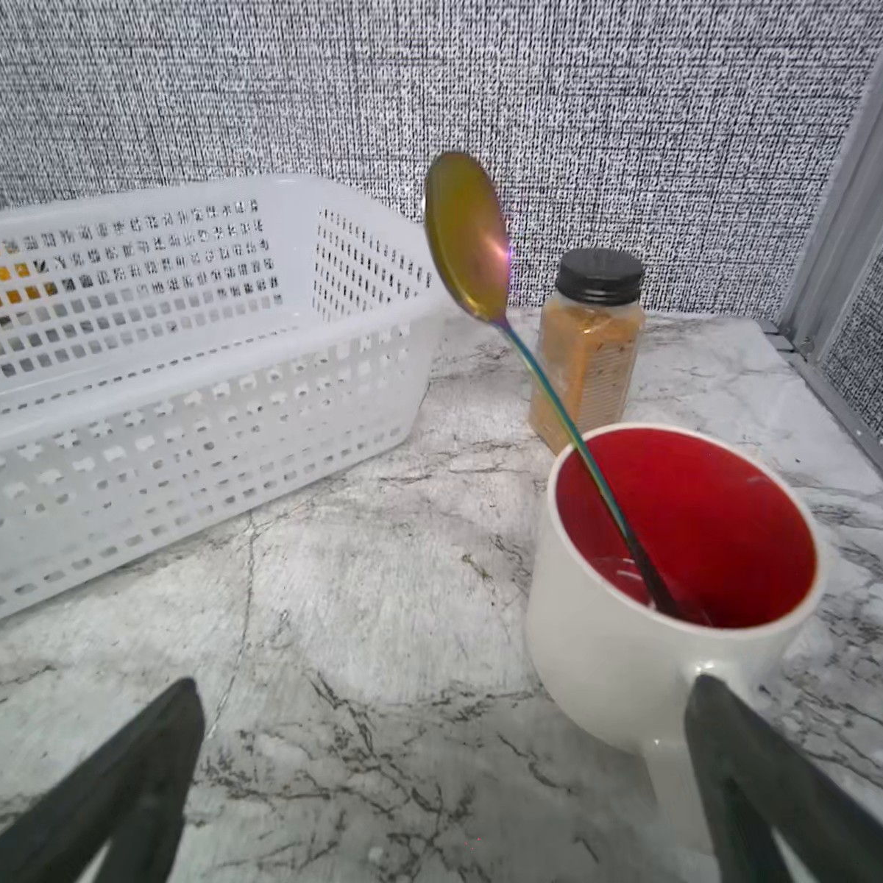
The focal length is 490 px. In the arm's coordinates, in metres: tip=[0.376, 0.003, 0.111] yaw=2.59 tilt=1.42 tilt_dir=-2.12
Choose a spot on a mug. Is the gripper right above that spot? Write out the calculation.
Mug: at (600, 658)
Where the gripper would land: below the image
Offset right in the image ≈ 0.046 m
Offset up in the image ≈ 0.039 m
Image right, in the arm's axes = (cos(yaw), sin(yaw)) = (cos(2.59), sin(2.59)) = (-0.852, 0.524)
Image up, in the arm's axes = (-sin(yaw), cos(yaw)) = (-0.524, -0.852)
Move = offset right · image right + offset up · image up = 0.046 · (-0.852, 0.524) + 0.039 · (-0.524, -0.852) = (-0.060, -0.009) m
Target = tip + move = (0.376, 0.003) + (-0.060, -0.009) = (0.316, -0.006) m
Distance to move = √((-0.060)² + (-0.009)²) = 0.061 m
Lined up (within 0.02 m)? 0.061 ≥ 0.02, so no
